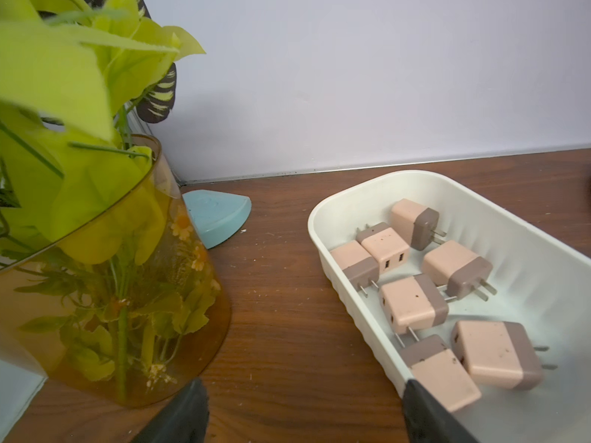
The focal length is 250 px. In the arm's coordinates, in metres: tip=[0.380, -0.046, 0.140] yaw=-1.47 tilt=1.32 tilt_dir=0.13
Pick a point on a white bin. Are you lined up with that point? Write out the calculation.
White bin: at (582, 312)
Spot straight below the gripper: below the picture
Error right in the picture ≈ 0.197 m
Error up in the picture ≈ 0.067 m
Picture right, in the arm's axes = (cos(yaw), sin(yaw)) = (cos(-1.47), sin(-1.47)) = (0.101, -0.995)
Picture up, in the arm's axes = (-sin(yaw), cos(yaw)) = (0.995, 0.101)
Move = error right · picture right + error up · picture up = 0.197 · (0.101, -0.995) + 0.067 · (0.995, 0.101) = (0.087, -0.189) m
Goal = tip + move = (0.380, -0.046) + (0.087, -0.189) = (0.467, -0.235) m
Length of the move = √(0.087² + (-0.189)²) = 0.208 m
Lined up (within 0.02 m)? 0.208 ≥ 0.02, so no
